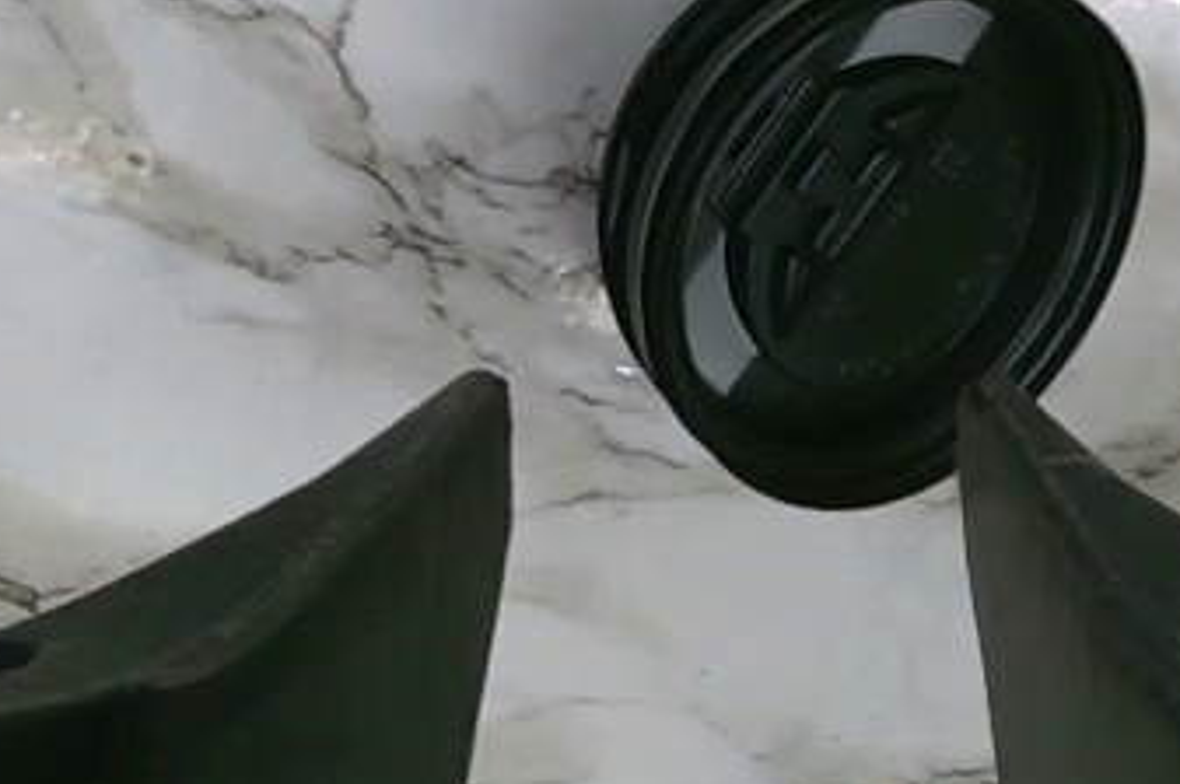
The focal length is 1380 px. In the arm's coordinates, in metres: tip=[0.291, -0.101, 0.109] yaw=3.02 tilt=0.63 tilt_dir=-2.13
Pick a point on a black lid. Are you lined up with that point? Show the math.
Black lid: at (873, 155)
Going straight down, the gripper lands at: (624, 232)
Error right in the picture ≈ 0.041 m
Error up in the picture ≈ 0.008 m
Picture right, in the arm's axes = (cos(yaw), sin(yaw)) = (cos(3.02), sin(3.02)) = (-0.993, 0.121)
Picture up, in the arm's axes = (-sin(yaw), cos(yaw)) = (-0.121, -0.993)
Move = error right × picture right + error up × picture up = 0.041 × (-0.993, 0.121) + 0.008 × (-0.121, -0.993) = (-0.042, -0.003) m
Target = tip + move = (0.291, -0.101) + (-0.042, -0.003) = (0.249, -0.104) m
Distance to move = √((-0.042)² + (-0.003)²) = 0.042 m
Lined up (within 0.02 m)? 0.042 ≥ 0.02, so no
